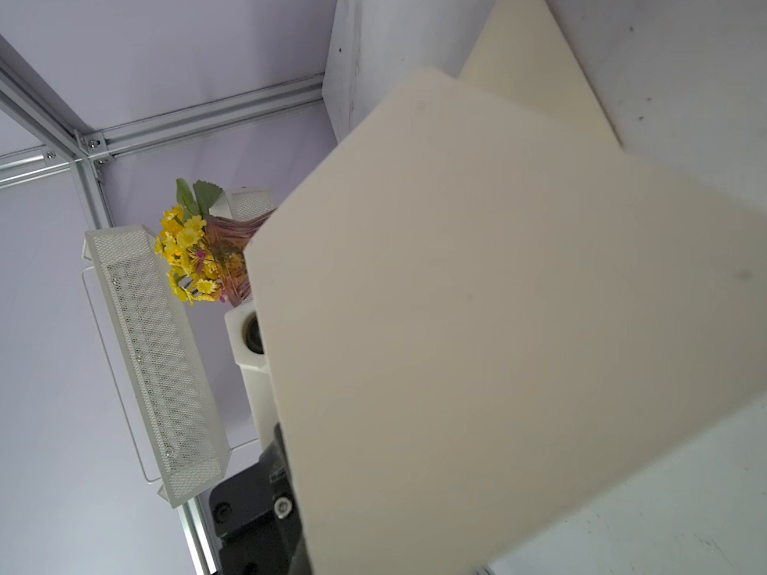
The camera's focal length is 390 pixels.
Q1. Could you estimate how far the vase at (229, 234) is from the fingertips of the gripper, in centimetres?
A1. 34.5 cm.

